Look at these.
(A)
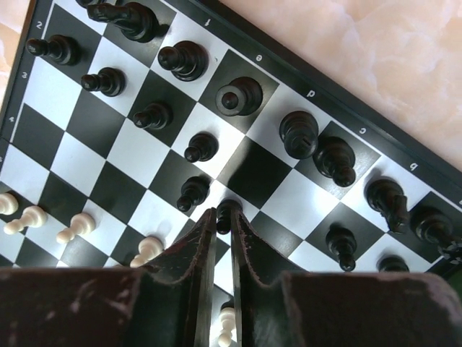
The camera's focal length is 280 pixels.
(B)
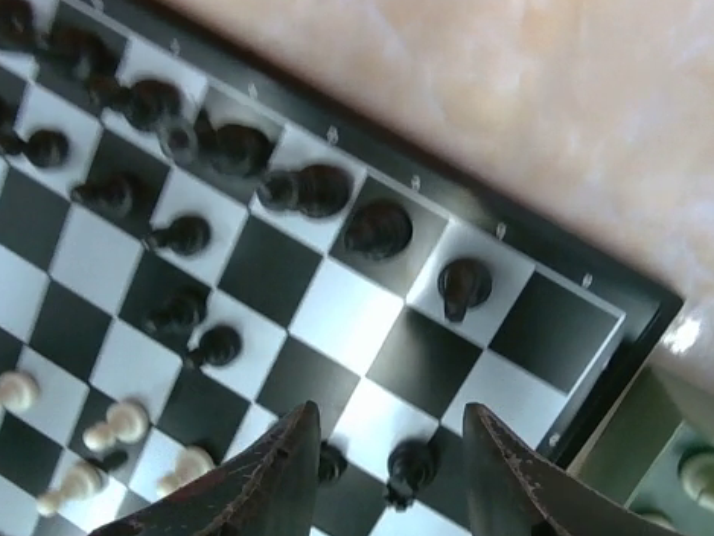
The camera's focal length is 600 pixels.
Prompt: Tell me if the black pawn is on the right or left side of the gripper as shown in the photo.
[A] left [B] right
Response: A

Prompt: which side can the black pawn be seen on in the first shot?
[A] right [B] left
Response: B

